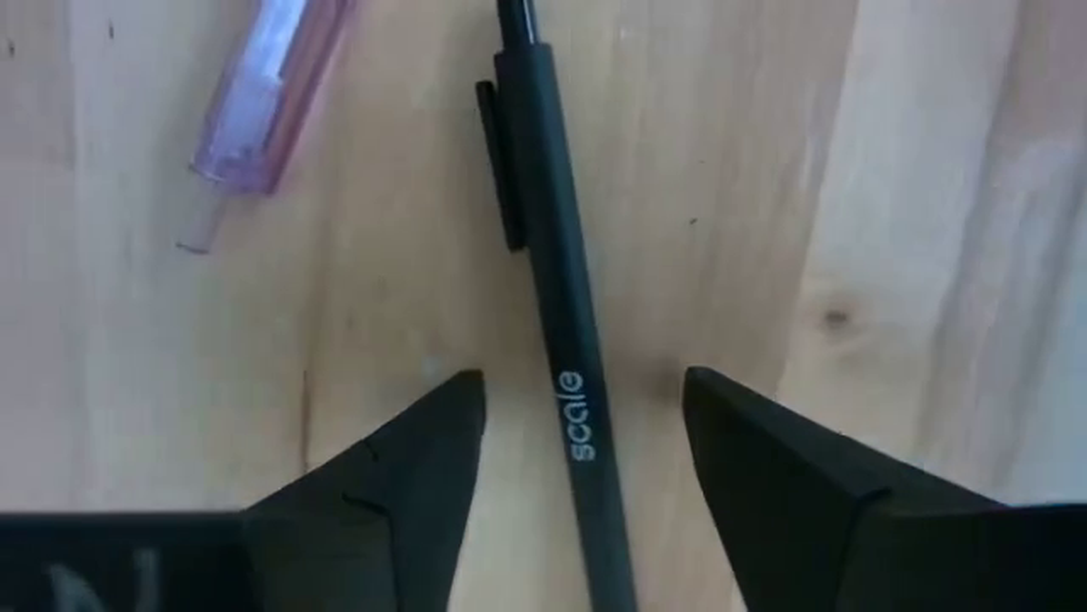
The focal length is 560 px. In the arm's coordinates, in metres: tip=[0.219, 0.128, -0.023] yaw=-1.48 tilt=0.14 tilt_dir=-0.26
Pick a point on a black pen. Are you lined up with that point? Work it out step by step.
Black pen: pixel (561, 291)
Spot straight below the gripper: (595, 401)
Gap right in the picture ≈ -0.007 m
Gap up in the picture ≈ 0.024 m
Picture right, in the arm's axes = (cos(yaw), sin(yaw)) = (cos(-1.48), sin(-1.48)) = (0.091, -0.996)
Picture up, in the arm's axes = (-sin(yaw), cos(yaw)) = (0.996, 0.091)
Move = gap right × picture right + gap up × picture up = -0.007 × (0.091, -0.996) + 0.024 × (0.996, 0.091) = (0.023, 0.009) m
Goal = tip + move = (0.219, 0.128) + (0.023, 0.009) = (0.242, 0.137) m
Length of the move = √(0.023² + 0.009²) = 0.025 m
Lined up (within 0.02 m)? 0.025 ≥ 0.02, so no
